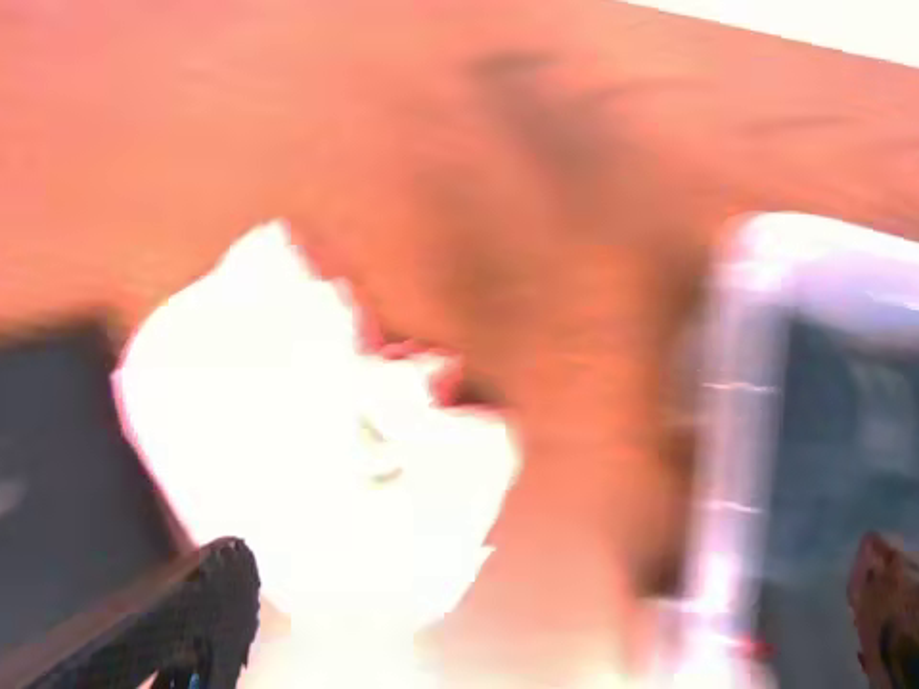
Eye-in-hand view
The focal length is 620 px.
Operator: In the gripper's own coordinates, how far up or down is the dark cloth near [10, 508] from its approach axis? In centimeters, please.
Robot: Down 13.8cm.
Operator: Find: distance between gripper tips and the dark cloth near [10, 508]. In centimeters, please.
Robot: 34.5cm.
